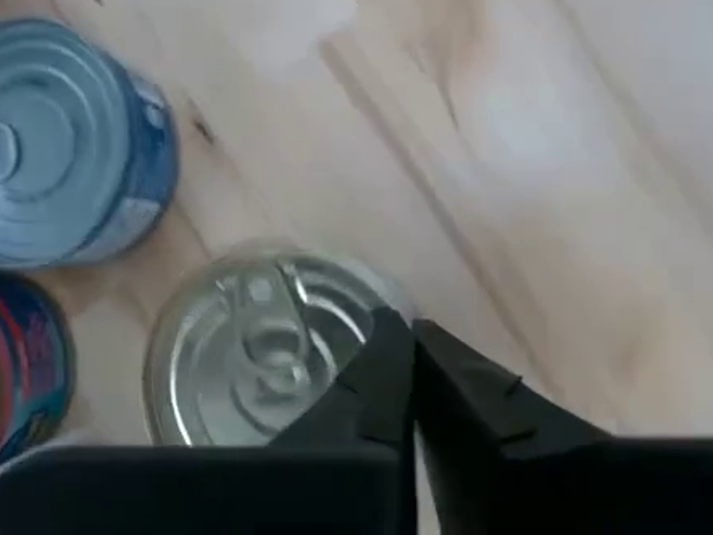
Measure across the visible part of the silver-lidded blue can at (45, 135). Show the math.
Actual span ~ 8.3 cm
Endpoints: (45, 21), (45, 265)
Span in pixels = 265 - 21 = 244 px
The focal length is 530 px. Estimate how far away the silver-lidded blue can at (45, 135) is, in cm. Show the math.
Distance from the camera = focal length * actual span / span in pixels = 530 * 8.3 / 244 = 18.0 cm
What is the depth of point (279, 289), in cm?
14.9
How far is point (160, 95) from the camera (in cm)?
19.7
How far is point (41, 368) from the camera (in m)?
0.191
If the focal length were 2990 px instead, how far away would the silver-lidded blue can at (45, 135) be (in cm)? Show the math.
Distance from the camera = focal length * actual span / span in pixels = 2990 * 8.3 / 244 = 101.7 cm
